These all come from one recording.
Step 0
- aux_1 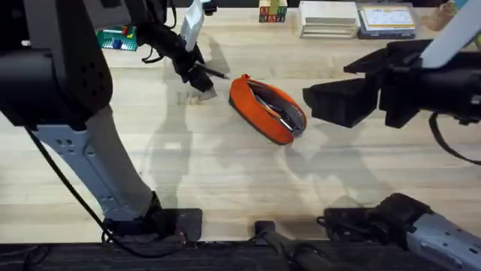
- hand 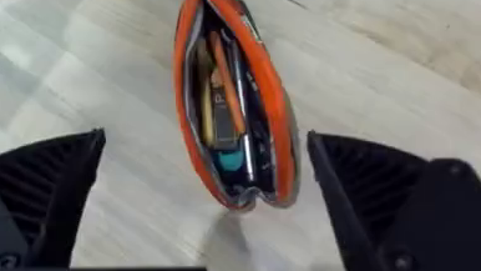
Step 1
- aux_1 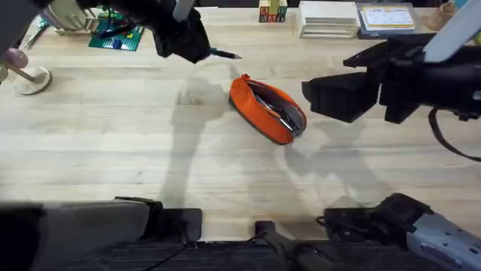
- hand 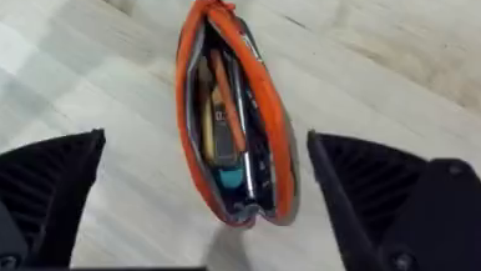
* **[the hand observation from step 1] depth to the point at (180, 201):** 0.470 meters
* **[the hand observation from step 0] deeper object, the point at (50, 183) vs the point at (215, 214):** the point at (215, 214)
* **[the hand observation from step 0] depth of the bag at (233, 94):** 0.433 meters
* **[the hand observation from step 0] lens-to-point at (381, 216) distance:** 0.106 meters
